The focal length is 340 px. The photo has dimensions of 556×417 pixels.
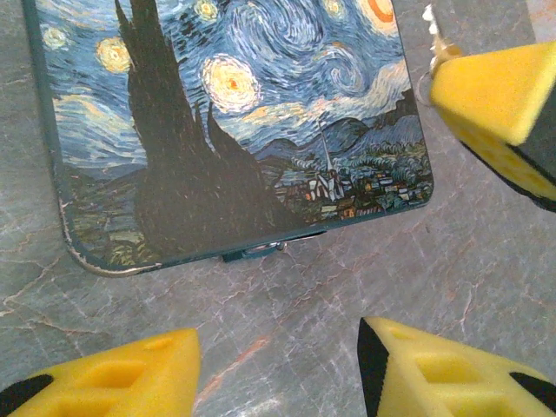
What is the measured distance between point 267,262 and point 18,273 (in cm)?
12.3

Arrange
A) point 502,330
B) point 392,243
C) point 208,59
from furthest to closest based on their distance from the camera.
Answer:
1. point 502,330
2. point 392,243
3. point 208,59

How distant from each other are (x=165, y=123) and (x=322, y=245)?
0.149 m

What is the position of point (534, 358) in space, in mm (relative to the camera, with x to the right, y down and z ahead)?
(274, 156, 355)

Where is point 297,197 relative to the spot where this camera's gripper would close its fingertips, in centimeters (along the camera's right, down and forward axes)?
(0.8, -3.9, 4.1)

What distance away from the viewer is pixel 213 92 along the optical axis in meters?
0.123

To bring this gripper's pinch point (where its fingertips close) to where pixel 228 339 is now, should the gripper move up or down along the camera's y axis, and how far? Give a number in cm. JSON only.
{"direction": "down", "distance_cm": 3.7}

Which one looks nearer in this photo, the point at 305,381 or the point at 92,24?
the point at 92,24

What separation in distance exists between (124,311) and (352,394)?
0.518 feet

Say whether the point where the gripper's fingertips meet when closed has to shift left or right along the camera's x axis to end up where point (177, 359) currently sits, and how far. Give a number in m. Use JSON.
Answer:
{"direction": "left", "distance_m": 0.023}

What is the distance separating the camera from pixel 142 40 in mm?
112

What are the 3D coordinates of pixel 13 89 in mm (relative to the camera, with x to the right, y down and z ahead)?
(-119, -54, 154)

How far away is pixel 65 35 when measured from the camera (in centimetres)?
10.0

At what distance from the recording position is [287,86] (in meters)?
0.141

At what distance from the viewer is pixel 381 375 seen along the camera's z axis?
2.91 inches

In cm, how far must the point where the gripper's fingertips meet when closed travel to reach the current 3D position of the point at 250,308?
10.8

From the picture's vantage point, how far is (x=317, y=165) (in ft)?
0.467

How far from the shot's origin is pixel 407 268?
27.4 centimetres

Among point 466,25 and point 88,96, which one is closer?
point 88,96

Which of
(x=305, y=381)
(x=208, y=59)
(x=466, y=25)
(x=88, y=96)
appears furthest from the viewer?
(x=466, y=25)

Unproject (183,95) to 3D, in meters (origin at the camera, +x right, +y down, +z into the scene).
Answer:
(-0.031, -0.039, 0.116)

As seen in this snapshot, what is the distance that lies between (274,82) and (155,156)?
5.9cm

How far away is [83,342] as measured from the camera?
0.153m

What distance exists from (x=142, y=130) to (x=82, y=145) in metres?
0.018

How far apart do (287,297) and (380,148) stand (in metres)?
0.106

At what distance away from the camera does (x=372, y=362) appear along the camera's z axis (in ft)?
0.265

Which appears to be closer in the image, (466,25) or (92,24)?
(92,24)
